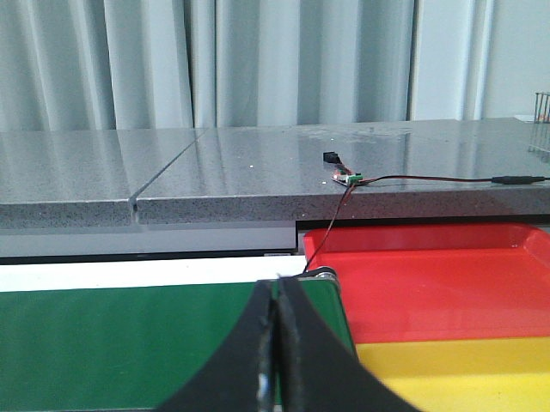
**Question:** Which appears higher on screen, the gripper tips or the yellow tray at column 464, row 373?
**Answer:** the gripper tips

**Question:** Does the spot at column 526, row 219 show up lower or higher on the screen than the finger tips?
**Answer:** higher

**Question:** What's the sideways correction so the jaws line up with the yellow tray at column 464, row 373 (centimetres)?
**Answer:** right by 16.2

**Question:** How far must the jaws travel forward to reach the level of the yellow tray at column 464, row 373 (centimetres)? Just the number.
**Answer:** 19.6

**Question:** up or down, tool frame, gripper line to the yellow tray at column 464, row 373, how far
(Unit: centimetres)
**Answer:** down by 20.4

